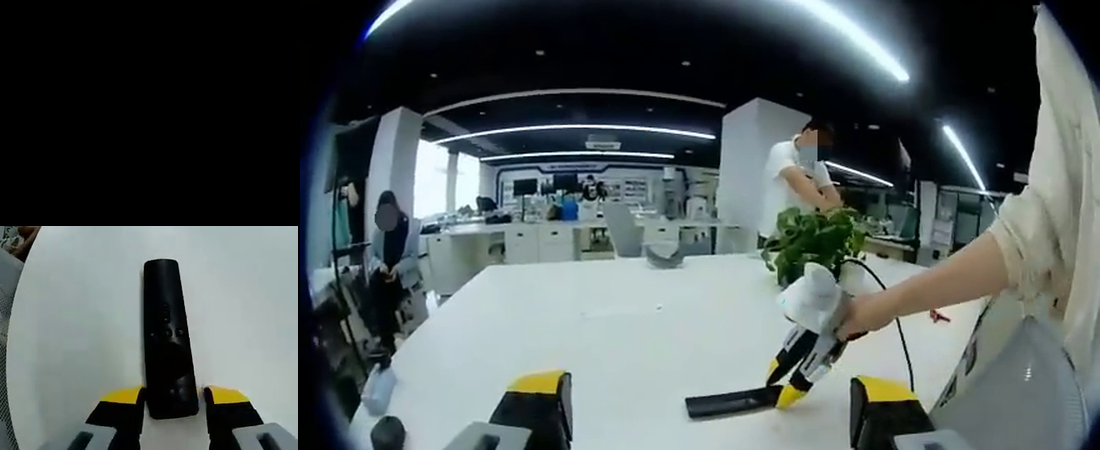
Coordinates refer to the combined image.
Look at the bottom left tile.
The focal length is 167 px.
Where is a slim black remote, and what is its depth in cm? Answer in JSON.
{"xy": [164, 334], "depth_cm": 13.0}
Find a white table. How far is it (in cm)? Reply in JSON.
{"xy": [279, 281], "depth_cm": 18.3}
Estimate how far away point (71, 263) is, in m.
0.201
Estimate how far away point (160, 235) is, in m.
0.222
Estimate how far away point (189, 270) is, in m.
0.188
